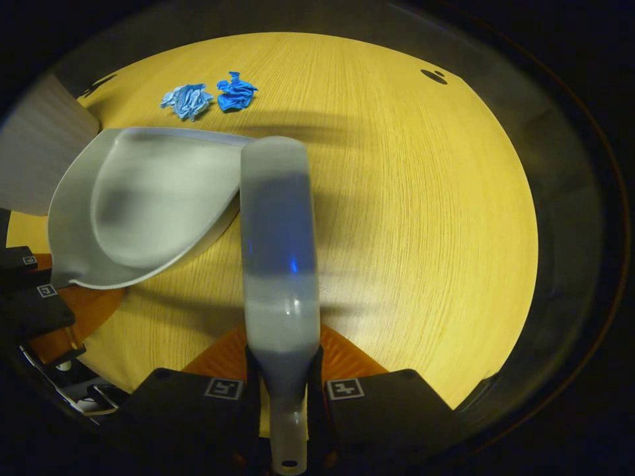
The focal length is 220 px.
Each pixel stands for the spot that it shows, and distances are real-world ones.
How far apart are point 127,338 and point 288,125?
29.6 centimetres

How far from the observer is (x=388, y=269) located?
15.9 centimetres

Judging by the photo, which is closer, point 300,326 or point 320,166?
point 300,326

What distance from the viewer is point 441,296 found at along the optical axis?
0.528 feet

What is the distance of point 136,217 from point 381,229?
0.762ft

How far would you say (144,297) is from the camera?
0.138m

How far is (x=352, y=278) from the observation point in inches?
6.15

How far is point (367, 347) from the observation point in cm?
14.9

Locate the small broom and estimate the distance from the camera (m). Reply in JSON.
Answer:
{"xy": [280, 251], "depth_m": 0.099}

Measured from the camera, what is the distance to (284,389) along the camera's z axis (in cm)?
9.0

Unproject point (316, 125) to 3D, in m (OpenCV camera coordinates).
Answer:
(0.004, -0.118, 0.173)

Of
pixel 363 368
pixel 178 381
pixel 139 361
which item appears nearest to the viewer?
pixel 178 381

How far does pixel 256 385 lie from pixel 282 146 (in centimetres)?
13.6

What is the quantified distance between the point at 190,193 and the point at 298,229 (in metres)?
0.127

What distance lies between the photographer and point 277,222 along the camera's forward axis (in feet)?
0.330

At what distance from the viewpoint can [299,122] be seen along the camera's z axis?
173mm

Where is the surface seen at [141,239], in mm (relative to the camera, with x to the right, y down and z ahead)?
(-168, 1, 153)
